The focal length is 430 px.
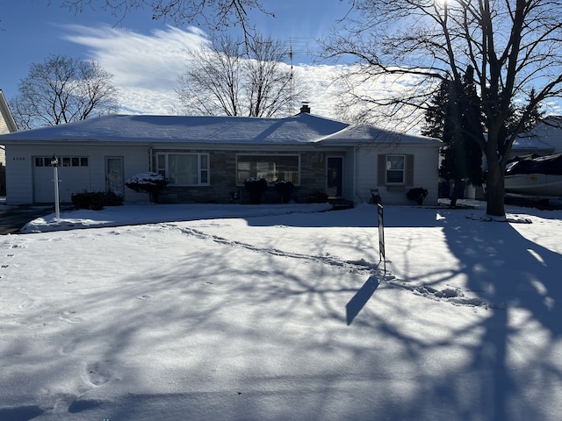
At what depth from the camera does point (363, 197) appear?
1800 cm

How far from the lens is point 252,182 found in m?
17.6

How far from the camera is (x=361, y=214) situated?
1459cm

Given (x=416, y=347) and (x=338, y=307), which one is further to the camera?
(x=338, y=307)

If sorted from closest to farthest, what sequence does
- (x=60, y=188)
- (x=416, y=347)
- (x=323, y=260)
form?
(x=416, y=347)
(x=323, y=260)
(x=60, y=188)

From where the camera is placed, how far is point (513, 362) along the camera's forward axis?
3.25m

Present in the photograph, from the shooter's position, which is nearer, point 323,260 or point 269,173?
point 323,260

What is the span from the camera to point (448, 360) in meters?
3.29

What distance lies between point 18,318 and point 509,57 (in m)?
14.7

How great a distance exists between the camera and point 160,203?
17672 mm

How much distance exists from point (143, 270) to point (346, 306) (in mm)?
2996

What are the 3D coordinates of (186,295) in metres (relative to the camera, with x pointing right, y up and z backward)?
(-1.05, -0.95, -4.80)

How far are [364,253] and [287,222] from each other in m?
5.03

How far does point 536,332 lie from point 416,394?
1.78m

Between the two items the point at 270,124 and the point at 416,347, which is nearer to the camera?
the point at 416,347

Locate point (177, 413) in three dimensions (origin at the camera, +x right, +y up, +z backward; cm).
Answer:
(-61, -120, -253)

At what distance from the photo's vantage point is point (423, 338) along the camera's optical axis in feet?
12.2

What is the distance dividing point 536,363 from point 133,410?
9.45 ft

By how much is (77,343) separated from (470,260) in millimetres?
6069

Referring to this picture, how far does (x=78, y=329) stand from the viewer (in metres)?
3.74

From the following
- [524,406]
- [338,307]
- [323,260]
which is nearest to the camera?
[524,406]

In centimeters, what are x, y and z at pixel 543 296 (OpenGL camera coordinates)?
(308, -102, -505)

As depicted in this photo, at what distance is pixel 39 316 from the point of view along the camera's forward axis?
4062 mm
